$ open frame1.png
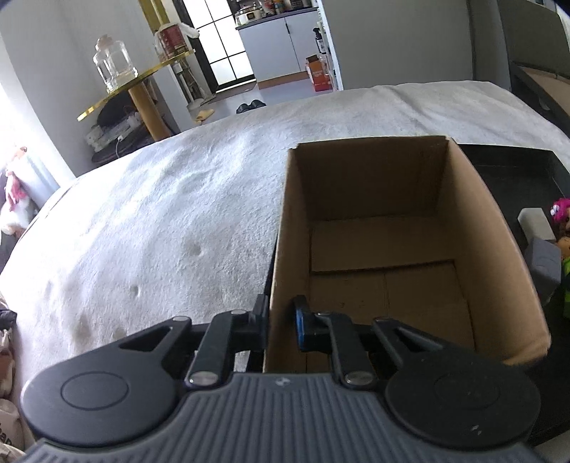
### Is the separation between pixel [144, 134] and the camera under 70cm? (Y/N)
N

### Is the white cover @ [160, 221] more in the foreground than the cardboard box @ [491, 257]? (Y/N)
N

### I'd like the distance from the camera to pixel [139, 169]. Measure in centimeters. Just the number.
60.1

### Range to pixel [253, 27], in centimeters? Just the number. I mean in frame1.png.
184.0

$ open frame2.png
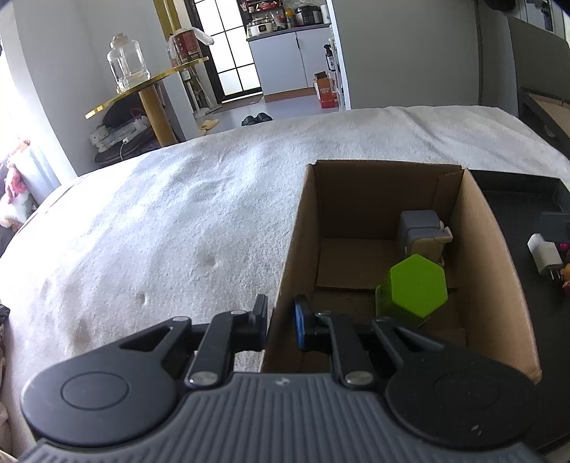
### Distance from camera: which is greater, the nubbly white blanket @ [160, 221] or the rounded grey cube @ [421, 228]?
nubbly white blanket

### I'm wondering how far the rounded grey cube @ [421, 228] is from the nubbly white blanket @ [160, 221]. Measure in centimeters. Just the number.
37.0

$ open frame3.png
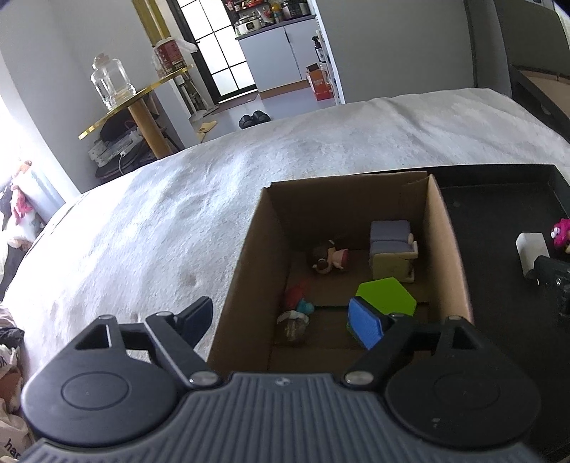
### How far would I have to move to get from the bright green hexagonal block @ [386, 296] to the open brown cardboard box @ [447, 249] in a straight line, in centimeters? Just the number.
5.1

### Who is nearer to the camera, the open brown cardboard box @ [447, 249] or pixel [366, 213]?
open brown cardboard box @ [447, 249]

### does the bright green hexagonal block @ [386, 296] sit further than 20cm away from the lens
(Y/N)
N

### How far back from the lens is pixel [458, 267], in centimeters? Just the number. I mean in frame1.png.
18.6

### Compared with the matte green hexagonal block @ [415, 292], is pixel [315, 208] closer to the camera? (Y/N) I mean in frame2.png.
N

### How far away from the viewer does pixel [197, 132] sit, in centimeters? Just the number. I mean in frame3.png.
214.5

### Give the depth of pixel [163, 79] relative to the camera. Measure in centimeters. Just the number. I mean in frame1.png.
132.7

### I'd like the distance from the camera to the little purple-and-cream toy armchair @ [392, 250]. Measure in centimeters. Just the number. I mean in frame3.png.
19.3

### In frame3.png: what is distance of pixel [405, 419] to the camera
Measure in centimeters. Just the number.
4.1

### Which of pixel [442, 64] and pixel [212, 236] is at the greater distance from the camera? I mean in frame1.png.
pixel [442, 64]

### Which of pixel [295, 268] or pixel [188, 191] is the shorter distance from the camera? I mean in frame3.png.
pixel [295, 268]

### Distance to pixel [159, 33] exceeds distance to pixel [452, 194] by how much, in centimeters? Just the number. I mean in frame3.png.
177.4

